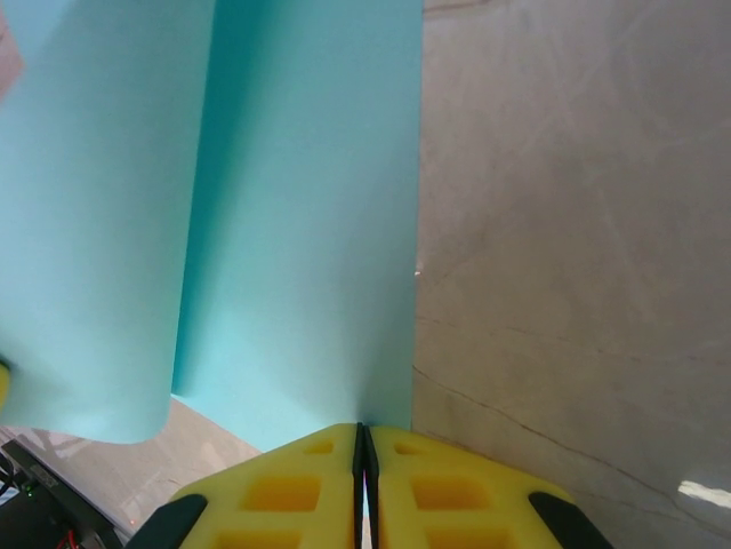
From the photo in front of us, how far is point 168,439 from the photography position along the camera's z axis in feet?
0.544

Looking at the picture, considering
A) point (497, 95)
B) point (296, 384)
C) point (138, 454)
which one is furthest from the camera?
point (138, 454)

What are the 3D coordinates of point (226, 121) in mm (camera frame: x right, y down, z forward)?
(-22, -26, 75)

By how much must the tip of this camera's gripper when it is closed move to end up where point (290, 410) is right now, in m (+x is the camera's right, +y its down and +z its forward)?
(-0.018, -0.004, 0.011)

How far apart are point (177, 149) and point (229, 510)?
0.190 feet

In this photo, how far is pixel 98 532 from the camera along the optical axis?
1.081 ft

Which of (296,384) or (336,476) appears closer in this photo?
(336,476)

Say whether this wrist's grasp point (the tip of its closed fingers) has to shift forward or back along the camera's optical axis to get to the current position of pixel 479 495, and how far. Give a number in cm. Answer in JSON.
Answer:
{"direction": "back", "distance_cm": 2.7}

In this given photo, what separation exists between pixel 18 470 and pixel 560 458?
0.497 metres

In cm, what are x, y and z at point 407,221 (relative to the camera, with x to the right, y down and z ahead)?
(0.7, -0.8, 6.4)

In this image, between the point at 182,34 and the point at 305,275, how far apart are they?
0.042m

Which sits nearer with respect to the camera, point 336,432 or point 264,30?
point 264,30

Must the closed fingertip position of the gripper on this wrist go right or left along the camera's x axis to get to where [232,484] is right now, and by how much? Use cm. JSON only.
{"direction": "left", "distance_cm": 2.0}

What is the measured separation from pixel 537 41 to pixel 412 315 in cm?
4.1

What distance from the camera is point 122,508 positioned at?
27.2cm

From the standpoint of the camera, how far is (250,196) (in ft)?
0.263

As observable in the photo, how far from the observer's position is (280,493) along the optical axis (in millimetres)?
70

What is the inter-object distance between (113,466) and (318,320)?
0.216m

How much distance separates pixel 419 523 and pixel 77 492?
397 millimetres

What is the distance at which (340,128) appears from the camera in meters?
0.063

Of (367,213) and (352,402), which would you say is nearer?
(367,213)

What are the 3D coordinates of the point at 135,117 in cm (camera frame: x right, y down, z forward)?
(-3.5, -2.5, 7.0)

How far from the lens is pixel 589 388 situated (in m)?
0.059

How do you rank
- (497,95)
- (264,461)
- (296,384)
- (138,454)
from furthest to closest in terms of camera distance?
(138,454), (296,384), (264,461), (497,95)

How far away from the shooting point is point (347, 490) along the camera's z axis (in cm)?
6.4

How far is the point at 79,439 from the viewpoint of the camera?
258 millimetres

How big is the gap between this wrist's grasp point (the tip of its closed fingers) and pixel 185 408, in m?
0.076
